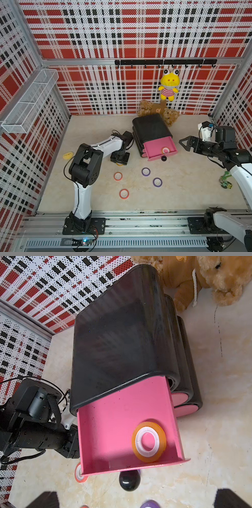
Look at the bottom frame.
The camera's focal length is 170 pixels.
Question: Which way is the open drawer located at (x=115, y=414), left or right of the gripper jaws?
1) left 2) right
Answer: 1)

Question: 9 cm forward along the gripper axis — would that still leave it short of the open drawer located at (x=115, y=414)?
1) No 2) Yes
Answer: 2)

